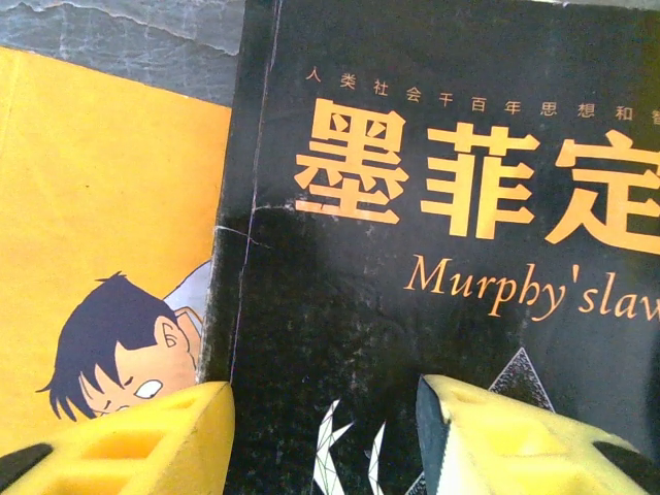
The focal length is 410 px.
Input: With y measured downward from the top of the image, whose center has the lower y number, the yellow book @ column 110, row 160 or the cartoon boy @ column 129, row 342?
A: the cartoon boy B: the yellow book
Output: B
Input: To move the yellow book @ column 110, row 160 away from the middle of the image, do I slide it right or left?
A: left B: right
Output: A
